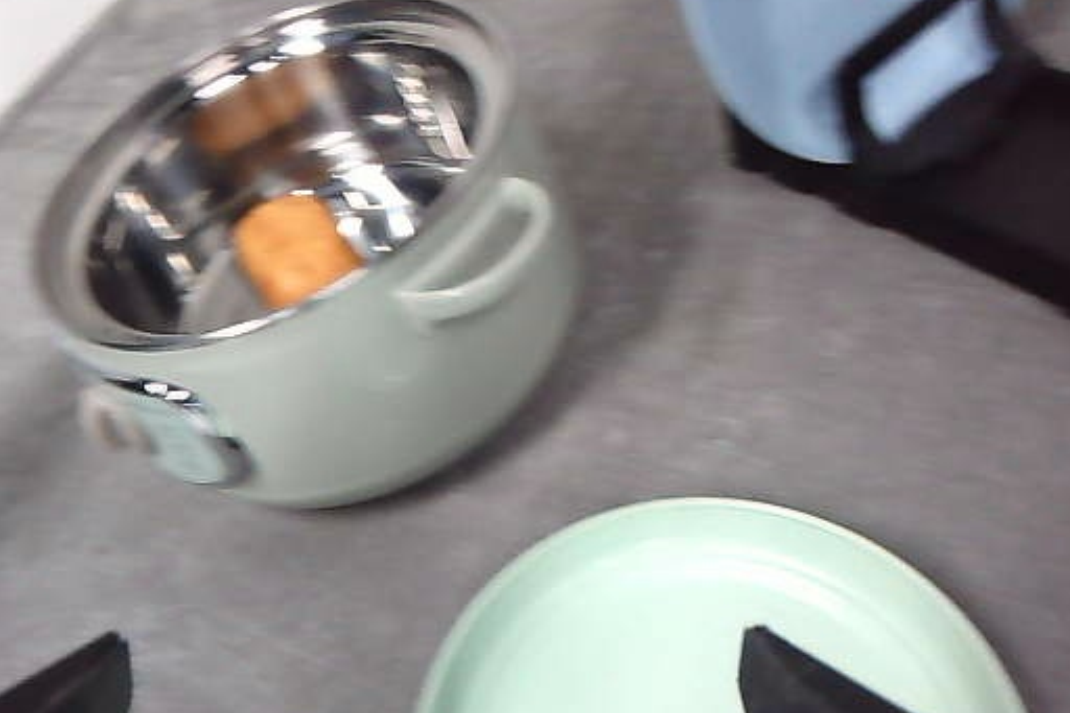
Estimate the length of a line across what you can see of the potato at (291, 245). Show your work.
Real size ≈ 4.9 cm
Endpoints: (247, 274), (334, 219)
Apparent size = sqrt((334 - 247)^2 + (274 - 219)^2) = 103 px
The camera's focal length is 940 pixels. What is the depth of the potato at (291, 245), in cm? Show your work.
Distance from the camera = focal length * real size / apparent size = 940 * 4.9 / 103 = 44.7 cm
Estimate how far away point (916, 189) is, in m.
0.438
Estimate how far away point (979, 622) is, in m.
0.332
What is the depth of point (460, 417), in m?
0.408
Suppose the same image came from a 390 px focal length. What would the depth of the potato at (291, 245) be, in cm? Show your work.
Distance from the camera = focal length * real size / apparent size = 390 * 4.9 / 103 = 18.6 cm
